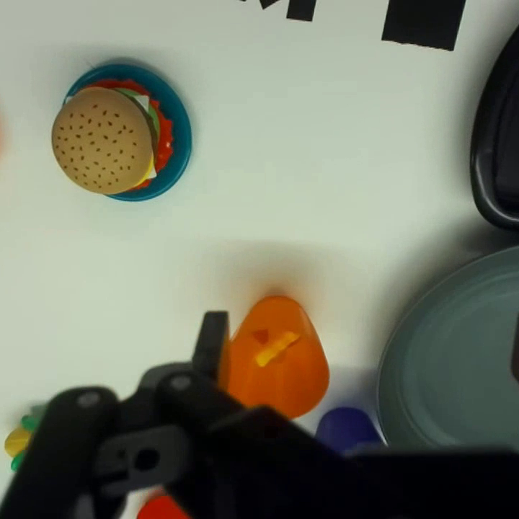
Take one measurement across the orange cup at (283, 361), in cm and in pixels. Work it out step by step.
True size ~ 7.8 cm
Endpoints: (236, 330), (326, 390)
Size in the image = sqrt((326 - 236)**2 + (390 - 330)**2) = 108 px
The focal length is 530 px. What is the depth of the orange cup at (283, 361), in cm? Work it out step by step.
Depth = focal length * true size / size in the image = 530 * 7.8 / 108 = 38.3 cm
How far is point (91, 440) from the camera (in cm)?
9.7
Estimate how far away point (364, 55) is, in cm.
36.3
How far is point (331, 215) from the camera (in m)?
0.407
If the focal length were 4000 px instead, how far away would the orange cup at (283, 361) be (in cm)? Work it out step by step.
Depth = focal length * true size / size in the image = 4000 * 7.8 / 108 = 288.9 cm
